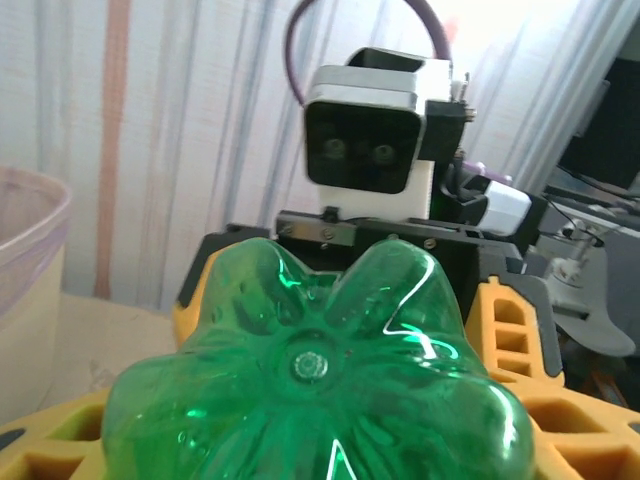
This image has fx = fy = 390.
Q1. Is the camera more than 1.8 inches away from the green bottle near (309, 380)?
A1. Yes

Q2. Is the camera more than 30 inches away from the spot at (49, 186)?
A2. No

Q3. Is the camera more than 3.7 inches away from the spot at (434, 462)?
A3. No

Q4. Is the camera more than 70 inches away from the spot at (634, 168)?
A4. No

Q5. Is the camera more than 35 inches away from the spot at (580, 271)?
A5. Yes

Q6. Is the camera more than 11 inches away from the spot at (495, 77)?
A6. Yes

